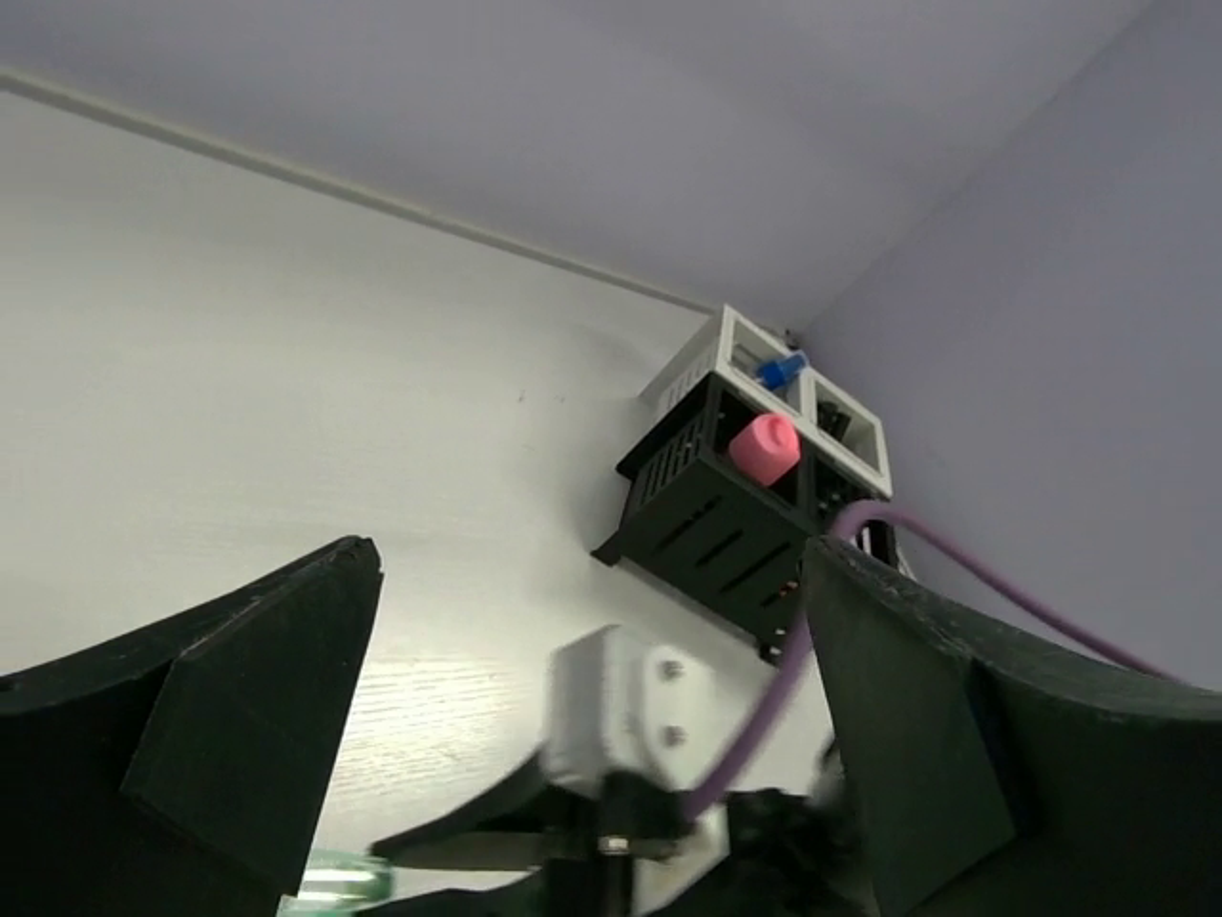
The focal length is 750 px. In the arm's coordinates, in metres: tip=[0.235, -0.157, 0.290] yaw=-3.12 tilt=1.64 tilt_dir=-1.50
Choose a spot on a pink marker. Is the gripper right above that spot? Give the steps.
Pink marker: pixel (766, 449)
Spot straight below the gripper: (241, 888)
Offset right in the image ≈ 0.220 m
Offset up in the image ≈ 0.270 m
Image right, in the arm's axes = (cos(yaw), sin(yaw)) = (cos(-3.12), sin(-3.12)) = (-1.000, -0.022)
Image up, in the arm's axes = (-sin(yaw), cos(yaw)) = (0.022, -1.000)
Move = offset right × image right + offset up × image up = 0.220 × (-1.000, -0.022) + 0.270 × (0.022, -1.000) = (-0.214, -0.275) m
New position = tip + move = (0.235, -0.157) + (-0.214, -0.275) = (0.021, -0.432) m
Distance to move = √((-0.214)² + (-0.275)²) = 0.348 m
Lined up (within 0.02 m)? 0.348 ≥ 0.02, so no
